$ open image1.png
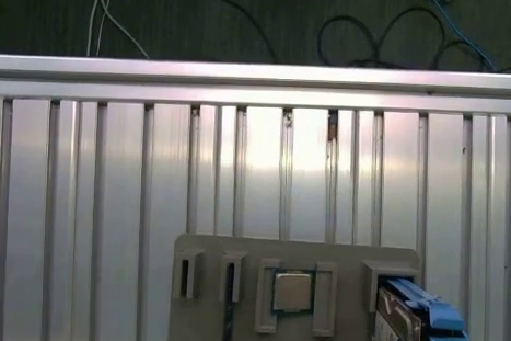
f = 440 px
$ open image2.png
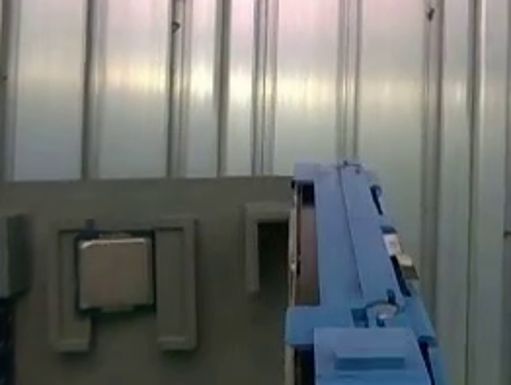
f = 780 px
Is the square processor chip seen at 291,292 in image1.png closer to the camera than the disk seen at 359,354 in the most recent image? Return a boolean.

false

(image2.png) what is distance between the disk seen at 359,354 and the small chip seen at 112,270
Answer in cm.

24.1 centimeters

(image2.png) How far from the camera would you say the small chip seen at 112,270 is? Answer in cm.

34.4 centimeters

